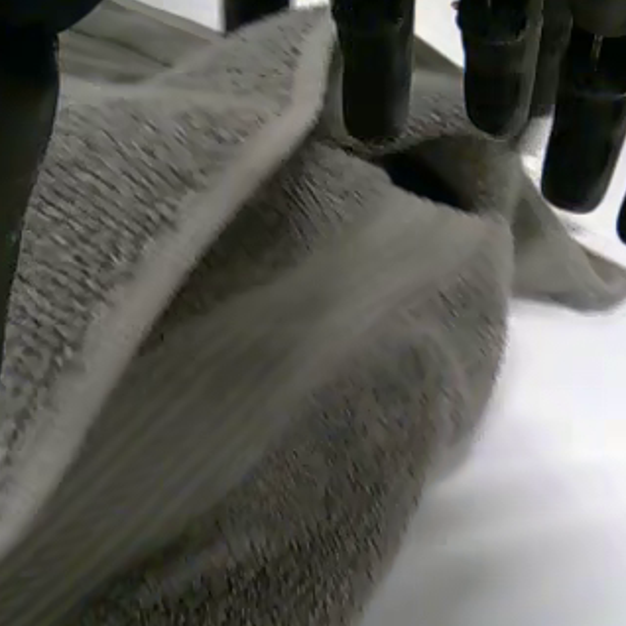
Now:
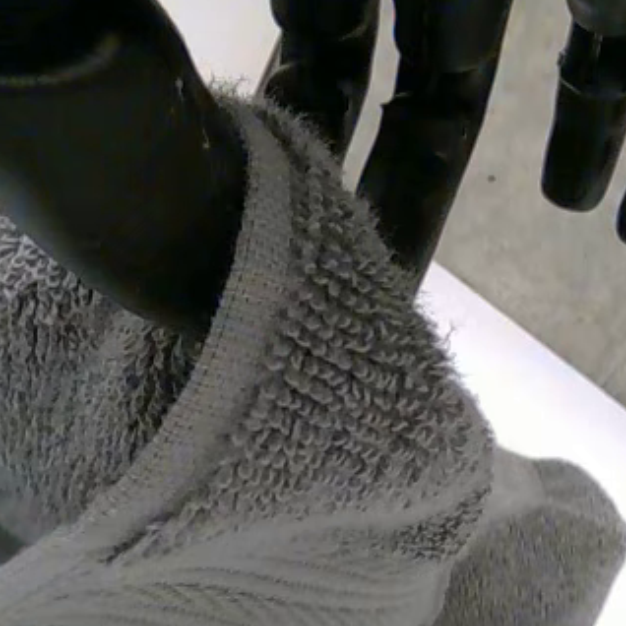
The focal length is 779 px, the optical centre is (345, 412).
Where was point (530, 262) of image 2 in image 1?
out of view
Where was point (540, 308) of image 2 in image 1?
out of view
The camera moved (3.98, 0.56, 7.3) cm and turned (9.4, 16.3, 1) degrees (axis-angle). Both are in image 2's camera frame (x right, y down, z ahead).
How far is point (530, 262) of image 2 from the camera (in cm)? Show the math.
Same point in image 1: out of view, so can't triangulate
Depth by eye ≈ 73.8 cm
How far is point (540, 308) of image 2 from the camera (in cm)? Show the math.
Same point in image 1: out of view, so can't triangulate
Depth by eye ≈ 73.2 cm
